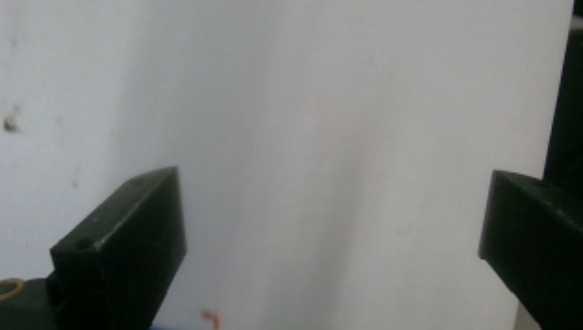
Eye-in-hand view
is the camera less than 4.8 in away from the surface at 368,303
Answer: No
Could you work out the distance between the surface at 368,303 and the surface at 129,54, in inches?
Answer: 6.5
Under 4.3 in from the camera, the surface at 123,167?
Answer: No
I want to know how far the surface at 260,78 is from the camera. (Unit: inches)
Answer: 7.6
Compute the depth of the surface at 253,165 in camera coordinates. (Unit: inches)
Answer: 7.6
